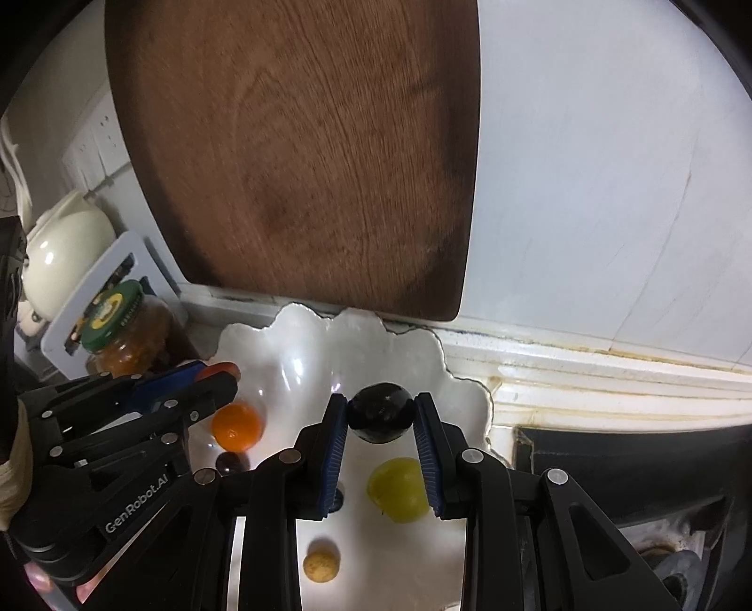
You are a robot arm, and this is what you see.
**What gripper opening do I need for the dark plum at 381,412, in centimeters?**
Around 2.8 centimeters

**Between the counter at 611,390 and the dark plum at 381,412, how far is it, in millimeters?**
Around 270 millimeters

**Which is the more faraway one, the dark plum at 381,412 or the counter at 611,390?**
The counter

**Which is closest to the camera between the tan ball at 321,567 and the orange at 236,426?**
The tan ball

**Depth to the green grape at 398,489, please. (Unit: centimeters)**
Around 16.3 centimeters

